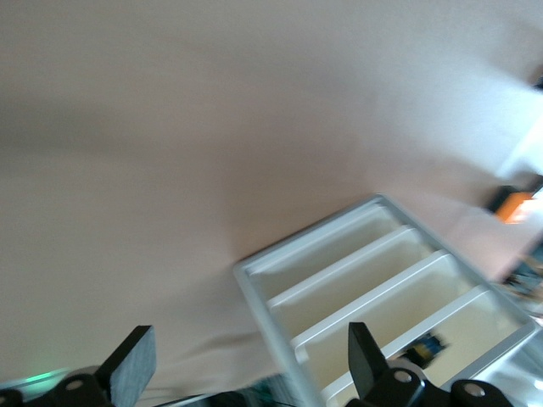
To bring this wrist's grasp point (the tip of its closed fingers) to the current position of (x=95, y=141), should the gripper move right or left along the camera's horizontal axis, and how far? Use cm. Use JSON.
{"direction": "left", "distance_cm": 16.0}

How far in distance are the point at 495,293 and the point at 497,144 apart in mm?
379

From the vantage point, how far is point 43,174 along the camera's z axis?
308 mm

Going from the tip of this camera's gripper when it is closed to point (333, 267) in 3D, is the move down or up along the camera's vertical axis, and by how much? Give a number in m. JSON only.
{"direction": "down", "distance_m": 0.026}

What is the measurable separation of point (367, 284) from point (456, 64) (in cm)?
34.0

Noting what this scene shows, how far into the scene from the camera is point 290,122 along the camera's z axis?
15.77 inches

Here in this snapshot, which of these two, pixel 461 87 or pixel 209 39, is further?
pixel 461 87

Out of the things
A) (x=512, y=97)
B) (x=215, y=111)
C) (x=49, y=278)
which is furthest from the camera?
(x=512, y=97)

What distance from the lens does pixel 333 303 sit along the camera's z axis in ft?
1.493

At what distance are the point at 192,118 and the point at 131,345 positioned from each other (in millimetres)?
259

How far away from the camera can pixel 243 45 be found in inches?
12.56

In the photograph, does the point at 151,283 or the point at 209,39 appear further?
the point at 151,283

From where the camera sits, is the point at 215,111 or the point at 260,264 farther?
the point at 260,264

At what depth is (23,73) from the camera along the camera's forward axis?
0.841ft

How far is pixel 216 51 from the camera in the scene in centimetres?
31.1

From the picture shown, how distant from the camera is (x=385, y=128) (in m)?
0.482

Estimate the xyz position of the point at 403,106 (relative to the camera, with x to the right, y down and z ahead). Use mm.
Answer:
(186, -145, 471)

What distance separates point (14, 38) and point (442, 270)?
1.735 feet

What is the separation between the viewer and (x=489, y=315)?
42.0 centimetres

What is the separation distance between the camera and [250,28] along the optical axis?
31.2cm

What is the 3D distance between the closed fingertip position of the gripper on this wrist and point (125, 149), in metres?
0.247

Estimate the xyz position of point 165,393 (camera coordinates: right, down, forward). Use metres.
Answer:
(-0.226, 0.389, 0.679)

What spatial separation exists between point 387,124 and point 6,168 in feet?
1.489

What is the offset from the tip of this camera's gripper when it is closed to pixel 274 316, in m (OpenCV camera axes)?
(0.011, 0.085, 0.277)

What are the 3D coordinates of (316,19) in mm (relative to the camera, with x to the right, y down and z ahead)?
(43, -193, 335)

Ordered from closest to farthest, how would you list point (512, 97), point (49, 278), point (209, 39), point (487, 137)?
point (209, 39), point (49, 278), point (512, 97), point (487, 137)

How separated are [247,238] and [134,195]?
18.3 cm
